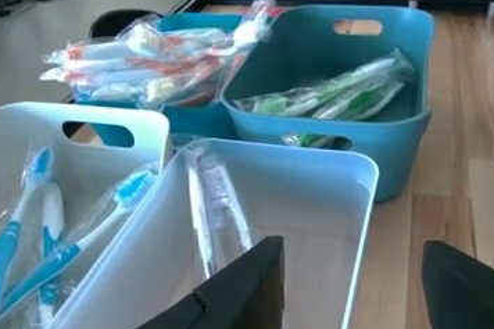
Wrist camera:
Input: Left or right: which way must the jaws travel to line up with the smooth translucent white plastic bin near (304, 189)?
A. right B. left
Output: B. left
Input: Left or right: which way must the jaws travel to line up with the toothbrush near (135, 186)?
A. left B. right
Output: A. left
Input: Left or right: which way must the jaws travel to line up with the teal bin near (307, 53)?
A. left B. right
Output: A. left
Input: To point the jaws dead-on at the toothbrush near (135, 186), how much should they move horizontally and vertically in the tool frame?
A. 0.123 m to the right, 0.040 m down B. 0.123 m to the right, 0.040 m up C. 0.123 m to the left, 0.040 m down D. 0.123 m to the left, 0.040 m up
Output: C. 0.123 m to the left, 0.040 m down
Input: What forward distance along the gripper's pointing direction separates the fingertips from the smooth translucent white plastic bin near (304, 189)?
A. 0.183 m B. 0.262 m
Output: A. 0.183 m
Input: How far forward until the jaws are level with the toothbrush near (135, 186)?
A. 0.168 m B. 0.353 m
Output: A. 0.168 m
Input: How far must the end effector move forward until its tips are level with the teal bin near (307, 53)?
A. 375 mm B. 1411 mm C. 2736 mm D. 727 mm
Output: A. 375 mm
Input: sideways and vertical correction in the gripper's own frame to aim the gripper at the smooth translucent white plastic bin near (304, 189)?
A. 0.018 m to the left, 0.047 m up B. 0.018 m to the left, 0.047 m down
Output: B. 0.018 m to the left, 0.047 m down
